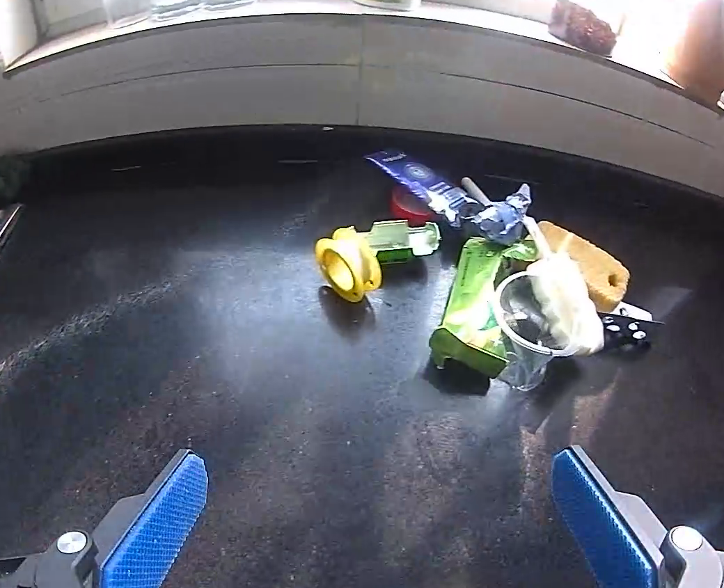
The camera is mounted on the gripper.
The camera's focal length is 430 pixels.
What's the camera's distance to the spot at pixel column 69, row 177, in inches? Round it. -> 18 in
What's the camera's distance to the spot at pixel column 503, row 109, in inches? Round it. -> 17 in
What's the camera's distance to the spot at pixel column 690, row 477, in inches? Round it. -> 10 in
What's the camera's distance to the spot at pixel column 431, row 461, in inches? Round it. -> 11 in
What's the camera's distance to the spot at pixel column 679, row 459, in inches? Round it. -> 11 in
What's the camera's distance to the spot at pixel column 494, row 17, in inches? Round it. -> 15 in
